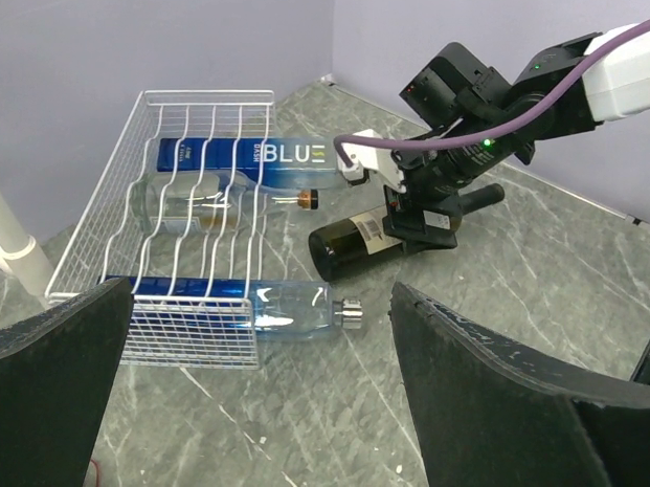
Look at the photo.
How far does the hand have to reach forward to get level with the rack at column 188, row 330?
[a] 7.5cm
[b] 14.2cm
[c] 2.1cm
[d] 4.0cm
b
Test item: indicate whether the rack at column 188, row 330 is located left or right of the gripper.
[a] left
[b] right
a
